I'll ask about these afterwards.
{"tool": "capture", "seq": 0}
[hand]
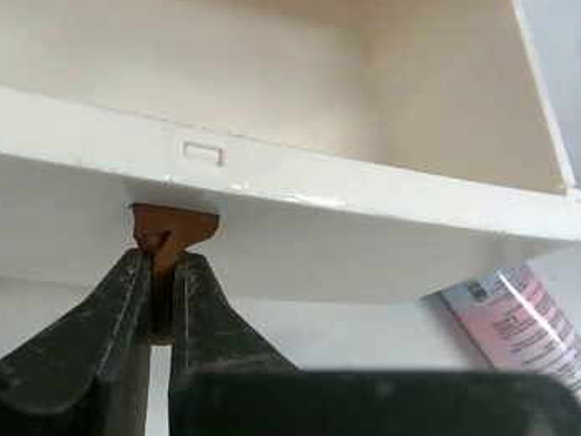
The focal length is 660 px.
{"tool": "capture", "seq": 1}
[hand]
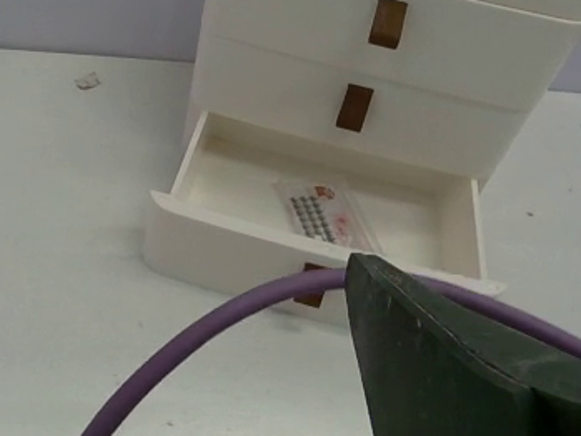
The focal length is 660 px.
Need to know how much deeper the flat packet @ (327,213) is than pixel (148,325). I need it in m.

0.120 m more distance.

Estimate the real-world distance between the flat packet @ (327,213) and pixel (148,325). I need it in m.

Somewhere around 0.203 m.

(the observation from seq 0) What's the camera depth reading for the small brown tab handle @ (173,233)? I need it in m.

The depth is 0.140 m.

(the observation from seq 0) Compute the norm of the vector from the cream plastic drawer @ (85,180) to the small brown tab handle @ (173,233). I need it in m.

Approximately 0.024 m.

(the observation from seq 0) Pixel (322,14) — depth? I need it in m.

Roughly 0.268 m.

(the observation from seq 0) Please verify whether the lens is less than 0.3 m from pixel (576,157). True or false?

False

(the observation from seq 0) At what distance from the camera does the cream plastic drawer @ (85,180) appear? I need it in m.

Maybe 0.125 m.

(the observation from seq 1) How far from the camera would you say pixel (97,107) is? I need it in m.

Estimated at 0.645 m.

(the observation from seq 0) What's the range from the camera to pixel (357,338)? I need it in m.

The depth is 0.335 m.

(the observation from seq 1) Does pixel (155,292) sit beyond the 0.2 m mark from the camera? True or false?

True

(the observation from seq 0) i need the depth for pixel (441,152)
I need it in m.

It's about 0.237 m away.

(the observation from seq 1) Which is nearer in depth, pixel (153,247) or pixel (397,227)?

Pixel (153,247).

